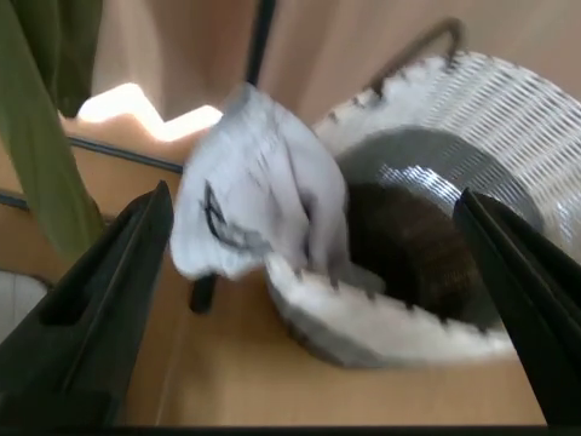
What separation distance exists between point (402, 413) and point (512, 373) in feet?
0.917

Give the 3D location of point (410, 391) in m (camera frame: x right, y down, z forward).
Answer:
(0.236, 0.340, 0.765)

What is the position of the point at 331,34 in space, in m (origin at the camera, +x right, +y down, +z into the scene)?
(0.066, -0.300, 0.639)

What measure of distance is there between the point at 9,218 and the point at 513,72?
82.3 centimetres

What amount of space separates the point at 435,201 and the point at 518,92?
0.242 m

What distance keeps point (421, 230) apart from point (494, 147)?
8.07 inches

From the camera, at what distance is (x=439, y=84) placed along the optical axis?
0.564 m

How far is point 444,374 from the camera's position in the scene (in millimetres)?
795

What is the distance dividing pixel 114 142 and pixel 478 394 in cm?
88.7

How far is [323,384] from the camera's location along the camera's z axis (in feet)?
2.392

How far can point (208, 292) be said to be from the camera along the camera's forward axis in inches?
28.95

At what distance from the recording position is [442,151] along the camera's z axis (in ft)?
2.228

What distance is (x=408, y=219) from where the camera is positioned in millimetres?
767

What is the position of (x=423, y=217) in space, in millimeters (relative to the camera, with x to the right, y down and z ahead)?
(254, -1, 752)

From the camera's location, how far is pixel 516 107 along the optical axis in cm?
56.4

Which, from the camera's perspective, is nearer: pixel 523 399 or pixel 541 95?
pixel 541 95

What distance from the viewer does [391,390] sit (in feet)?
2.483

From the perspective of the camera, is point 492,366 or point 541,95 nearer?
point 541,95

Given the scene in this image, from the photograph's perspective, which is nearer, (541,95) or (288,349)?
(541,95)

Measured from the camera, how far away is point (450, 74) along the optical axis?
54.9 cm

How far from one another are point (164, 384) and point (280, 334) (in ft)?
0.732
